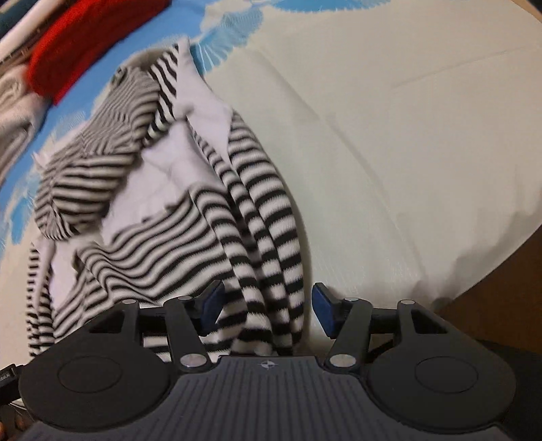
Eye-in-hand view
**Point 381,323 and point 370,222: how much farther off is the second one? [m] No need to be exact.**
0.11 meters

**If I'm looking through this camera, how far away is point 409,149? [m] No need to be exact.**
0.20 meters

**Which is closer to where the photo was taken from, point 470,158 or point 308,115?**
Point 470,158

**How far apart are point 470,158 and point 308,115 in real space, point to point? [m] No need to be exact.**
0.17 meters

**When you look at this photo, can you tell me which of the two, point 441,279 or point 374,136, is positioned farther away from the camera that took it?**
Point 374,136

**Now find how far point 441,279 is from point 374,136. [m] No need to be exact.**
0.14 meters

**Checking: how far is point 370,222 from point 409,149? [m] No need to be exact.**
0.08 meters

